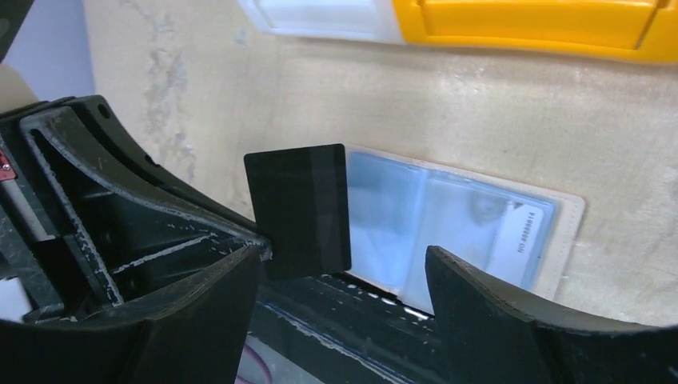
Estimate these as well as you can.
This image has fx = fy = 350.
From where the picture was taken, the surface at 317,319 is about 31.6 centimeters away.
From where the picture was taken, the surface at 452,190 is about 21.7 centimeters away.
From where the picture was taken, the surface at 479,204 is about 20.9 centimeters away.
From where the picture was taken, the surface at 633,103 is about 16.4 centimeters away.
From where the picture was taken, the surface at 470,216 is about 21.3 centimeters away.
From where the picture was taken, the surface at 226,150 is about 35.4 centimeters away.
